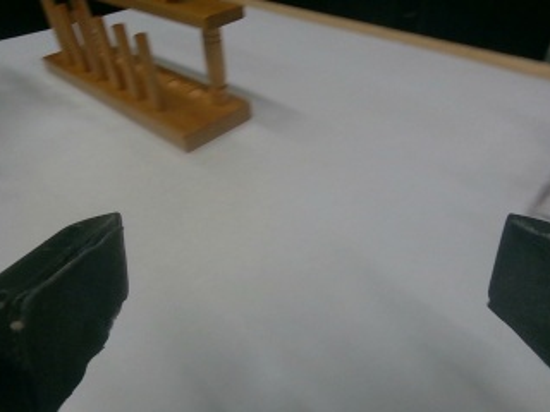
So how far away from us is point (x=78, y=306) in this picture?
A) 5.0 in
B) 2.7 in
B)
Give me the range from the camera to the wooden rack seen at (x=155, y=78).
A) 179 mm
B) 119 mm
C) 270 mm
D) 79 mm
C)
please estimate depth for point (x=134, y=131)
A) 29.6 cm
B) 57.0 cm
A)
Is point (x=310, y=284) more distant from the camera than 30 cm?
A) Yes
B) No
B)
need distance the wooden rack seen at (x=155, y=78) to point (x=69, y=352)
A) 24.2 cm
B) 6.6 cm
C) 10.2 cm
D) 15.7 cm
A)
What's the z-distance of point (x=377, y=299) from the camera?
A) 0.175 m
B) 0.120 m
A)
